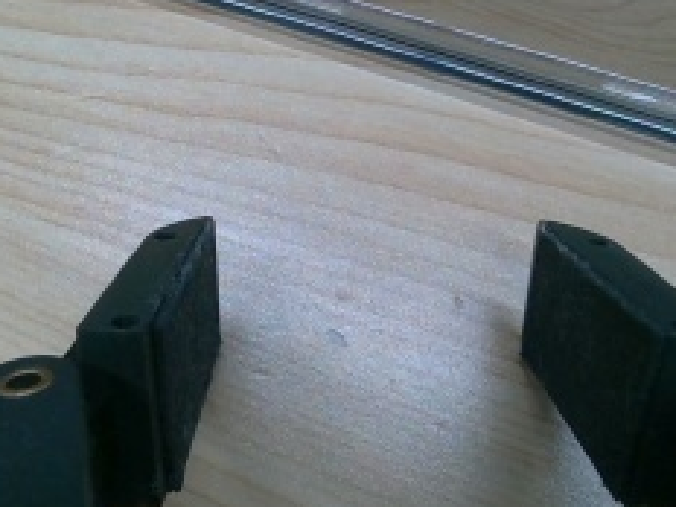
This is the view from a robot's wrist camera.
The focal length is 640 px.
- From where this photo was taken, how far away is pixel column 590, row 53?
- 14.1 centimeters
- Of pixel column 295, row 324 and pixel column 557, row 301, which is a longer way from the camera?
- pixel column 295, row 324
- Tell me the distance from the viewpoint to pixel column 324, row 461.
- 9.8 centimeters
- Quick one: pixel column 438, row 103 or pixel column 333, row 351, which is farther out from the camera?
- pixel column 438, row 103
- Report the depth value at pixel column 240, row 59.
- 13.8 centimeters
